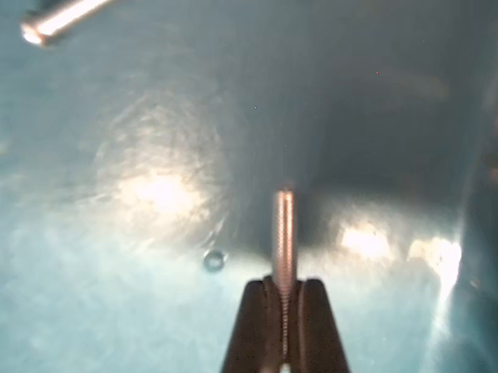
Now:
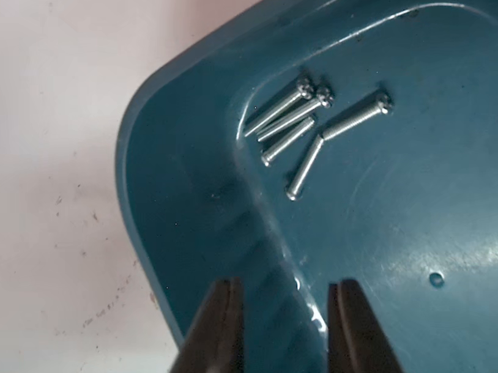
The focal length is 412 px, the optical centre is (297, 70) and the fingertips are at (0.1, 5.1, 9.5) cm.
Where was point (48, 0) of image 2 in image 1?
out of view
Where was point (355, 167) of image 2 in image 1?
[182, 44]
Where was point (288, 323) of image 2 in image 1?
out of view
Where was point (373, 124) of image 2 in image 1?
out of view
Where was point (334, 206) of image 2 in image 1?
[107, 90]
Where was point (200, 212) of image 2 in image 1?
out of view
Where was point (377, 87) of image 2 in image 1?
out of view
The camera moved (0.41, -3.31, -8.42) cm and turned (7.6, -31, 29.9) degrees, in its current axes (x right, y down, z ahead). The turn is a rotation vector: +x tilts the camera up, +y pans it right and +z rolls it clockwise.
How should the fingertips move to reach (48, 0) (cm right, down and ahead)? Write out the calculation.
Match in image 1: out of view, so can't triangulate
Depth by eye: about 25.3 cm
Right of the camera: about -15.3 cm
Down from the camera: about -4.0 cm
From the fingertips = (right, down, depth) - fingertips = (-15.3, -4.0, 25.3) - (0.1, 5.1, 9.5) = (-15.4, -9.1, 15.8) cm
Would closing now pinch that exact spot? no
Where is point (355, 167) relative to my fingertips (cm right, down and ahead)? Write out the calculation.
Match in image 1: (182, 44)
Lens distortion: small, but non-square pixels can throw off triangulation
Depth by eye: about 18.5 cm
Right of the camera: about 2.6 cm
Down from the camera: about 4.1 cm
From the fingertips = (right, down, depth) - fingertips = (2.6, 4.1, 18.5) - (0.1, 5.1, 9.5) = (2.5, -1.0, 9.0) cm
Would closing now pinch that exact spot? no
